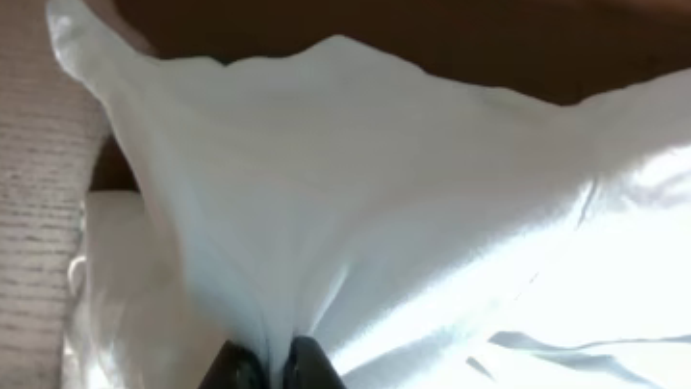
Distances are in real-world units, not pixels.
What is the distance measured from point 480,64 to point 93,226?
17.8cm

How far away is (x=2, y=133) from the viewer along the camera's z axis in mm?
231

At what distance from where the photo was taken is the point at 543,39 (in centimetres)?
28.5

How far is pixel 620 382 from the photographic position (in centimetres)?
35.1

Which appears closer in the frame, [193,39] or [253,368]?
[253,368]

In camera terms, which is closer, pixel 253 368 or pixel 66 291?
pixel 253 368

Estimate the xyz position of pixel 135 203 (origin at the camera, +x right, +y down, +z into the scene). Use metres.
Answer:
(-0.084, 0.004, 0.245)

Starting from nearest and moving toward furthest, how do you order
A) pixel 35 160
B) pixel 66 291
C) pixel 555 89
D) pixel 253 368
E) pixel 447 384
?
pixel 253 368, pixel 35 160, pixel 66 291, pixel 555 89, pixel 447 384

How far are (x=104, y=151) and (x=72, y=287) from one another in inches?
2.44

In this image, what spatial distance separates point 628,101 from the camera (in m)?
0.302

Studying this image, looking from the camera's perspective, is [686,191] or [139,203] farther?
[686,191]

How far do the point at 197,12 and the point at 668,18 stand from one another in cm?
21.6

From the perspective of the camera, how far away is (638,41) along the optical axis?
0.982ft

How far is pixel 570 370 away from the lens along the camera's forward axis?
339 mm

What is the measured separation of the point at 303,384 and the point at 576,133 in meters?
0.245

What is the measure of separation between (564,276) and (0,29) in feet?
0.879

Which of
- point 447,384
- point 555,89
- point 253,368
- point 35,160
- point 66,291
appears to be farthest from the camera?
point 447,384

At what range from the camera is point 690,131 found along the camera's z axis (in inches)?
11.88

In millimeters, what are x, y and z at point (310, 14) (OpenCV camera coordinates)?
(-14, -74, 252)

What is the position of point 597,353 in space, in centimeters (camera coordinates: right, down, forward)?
(12.7, 8.0, 34.1)

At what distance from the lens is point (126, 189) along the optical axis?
252 mm

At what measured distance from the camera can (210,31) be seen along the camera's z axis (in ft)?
0.794

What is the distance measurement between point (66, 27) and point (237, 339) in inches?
6.72
